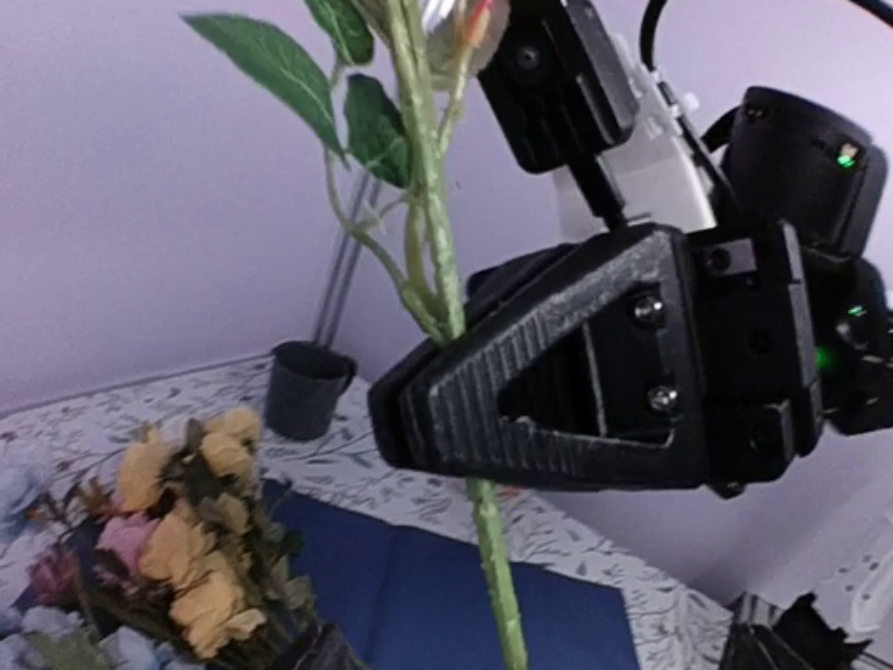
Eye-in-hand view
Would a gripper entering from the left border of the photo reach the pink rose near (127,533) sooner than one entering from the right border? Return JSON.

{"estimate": "yes"}

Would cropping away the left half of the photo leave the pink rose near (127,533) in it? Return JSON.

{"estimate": "no"}

